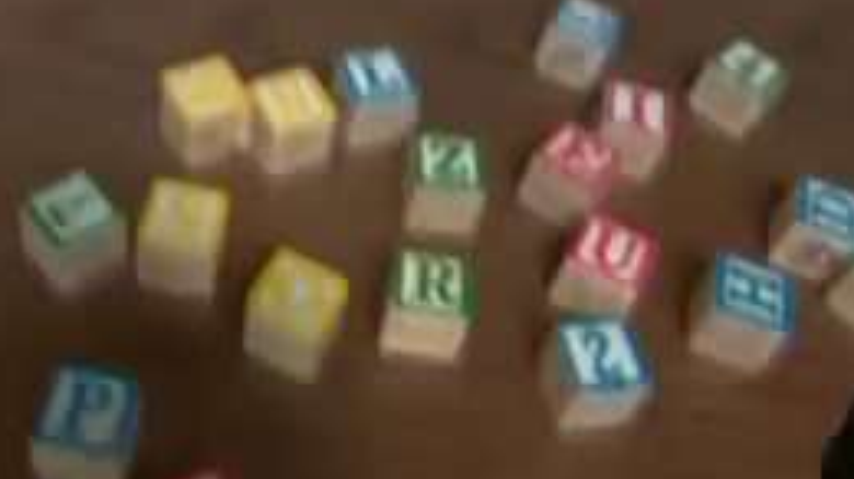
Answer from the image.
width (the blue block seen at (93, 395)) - 30mm
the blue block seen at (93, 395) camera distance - 353mm
